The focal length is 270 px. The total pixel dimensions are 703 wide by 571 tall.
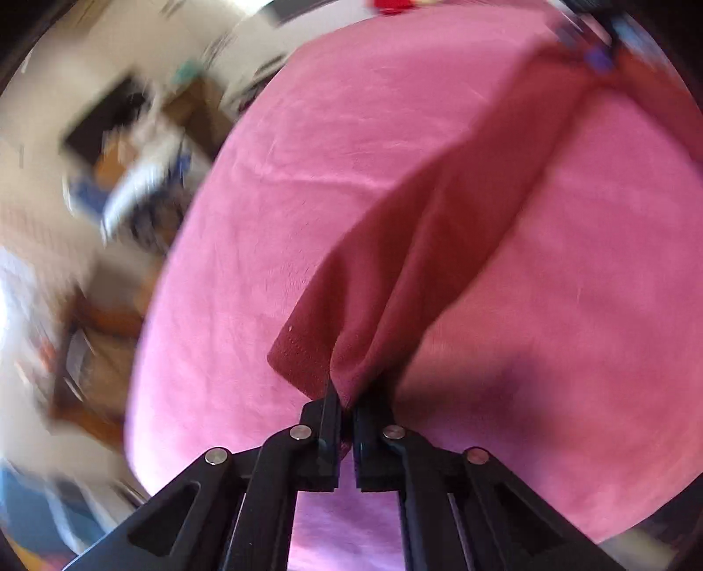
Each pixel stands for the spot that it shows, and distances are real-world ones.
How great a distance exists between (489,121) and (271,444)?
19.4cm

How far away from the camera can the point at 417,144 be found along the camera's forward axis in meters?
0.173

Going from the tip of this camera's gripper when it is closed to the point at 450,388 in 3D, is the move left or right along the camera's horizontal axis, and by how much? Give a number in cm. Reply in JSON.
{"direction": "right", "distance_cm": 4.2}

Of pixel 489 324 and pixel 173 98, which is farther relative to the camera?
pixel 173 98

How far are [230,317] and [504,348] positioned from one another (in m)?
0.174

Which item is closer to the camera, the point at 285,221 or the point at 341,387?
the point at 341,387

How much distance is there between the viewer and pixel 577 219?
0.100 metres

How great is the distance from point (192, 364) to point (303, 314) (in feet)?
0.414

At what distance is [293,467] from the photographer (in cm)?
6.4

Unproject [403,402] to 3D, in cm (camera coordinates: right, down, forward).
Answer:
(2.3, 4.3, 10.9)

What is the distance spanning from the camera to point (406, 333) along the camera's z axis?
0.112 m

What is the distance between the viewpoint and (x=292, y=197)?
212mm

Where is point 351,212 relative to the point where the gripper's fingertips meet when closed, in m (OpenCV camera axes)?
(0.002, -0.093, 0.041)

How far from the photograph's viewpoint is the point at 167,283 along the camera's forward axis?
0.894 ft

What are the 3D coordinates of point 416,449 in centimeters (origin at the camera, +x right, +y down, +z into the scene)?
(1.9, 4.1, 6.7)

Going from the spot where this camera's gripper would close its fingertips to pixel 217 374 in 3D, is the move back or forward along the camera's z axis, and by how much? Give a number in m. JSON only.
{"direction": "forward", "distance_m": 0.038}

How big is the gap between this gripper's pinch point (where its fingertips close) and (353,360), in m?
0.027

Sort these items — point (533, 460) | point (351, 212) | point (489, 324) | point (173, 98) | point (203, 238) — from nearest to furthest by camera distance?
point (533, 460) → point (489, 324) → point (351, 212) → point (203, 238) → point (173, 98)

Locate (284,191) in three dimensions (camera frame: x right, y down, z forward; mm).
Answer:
(-57, -97, 222)

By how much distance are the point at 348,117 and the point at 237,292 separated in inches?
8.17

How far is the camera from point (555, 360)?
8.7cm

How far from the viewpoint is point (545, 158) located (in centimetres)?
11.5

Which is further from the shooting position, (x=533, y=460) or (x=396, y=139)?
(x=396, y=139)

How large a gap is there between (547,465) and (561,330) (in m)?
0.057

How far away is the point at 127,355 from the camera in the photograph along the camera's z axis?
81.3 centimetres

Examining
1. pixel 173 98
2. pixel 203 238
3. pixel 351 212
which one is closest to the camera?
pixel 351 212
